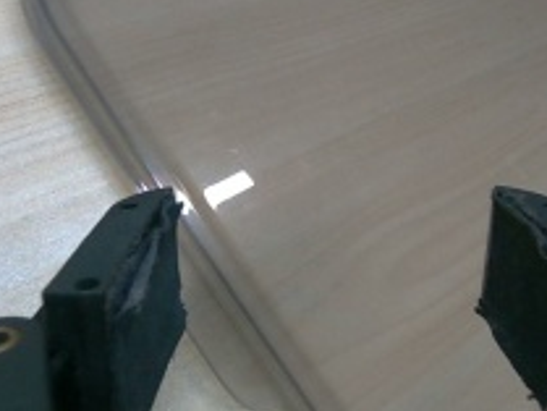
Seen from the camera, pixel (226, 14) lies at a depth of 17.9 cm.
The real-world distance between pixel (231, 92) and pixel (226, 14) is approximately 3.1 cm.
The Euclidean distance from pixel (380, 304) to pixel (184, 48) measures 9.2 cm.
Pixel (380, 304) has a depth from the camera of 15.3 cm.
